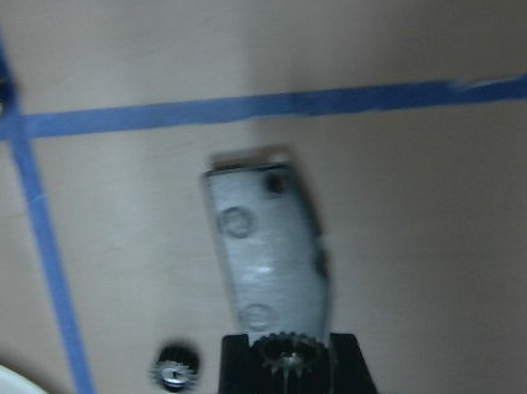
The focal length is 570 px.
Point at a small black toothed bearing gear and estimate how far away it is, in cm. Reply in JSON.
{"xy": [291, 368], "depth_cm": 13.8}
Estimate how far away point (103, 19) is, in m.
0.218
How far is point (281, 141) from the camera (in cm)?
22.6
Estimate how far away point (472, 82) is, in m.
0.210
